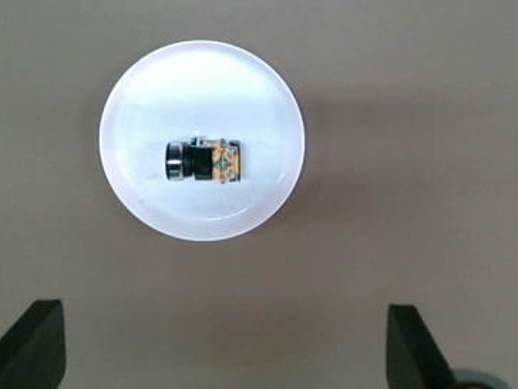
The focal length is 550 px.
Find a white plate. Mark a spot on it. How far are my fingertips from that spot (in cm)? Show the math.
Where the fingertips would meet: pixel (230, 318), depth ≈ 16.4 cm
White plate: pixel (188, 90), depth ≈ 50.3 cm
Ahead = object depth - fingertip depth = 50.3 - 16.4 = 33.9 cm
Right of the fingertips ≈ -6.0 cm
Down from the fingertips ≈ -8.5 cm
Straight-line distance = sqrt(ahead^2 + right^2 + down^2) = sqrt(33.9^2 + (-6.0)^2 + (-8.5)^2) = 35.5 cm
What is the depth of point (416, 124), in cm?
51.5
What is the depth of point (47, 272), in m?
0.534
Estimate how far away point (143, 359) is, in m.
0.549
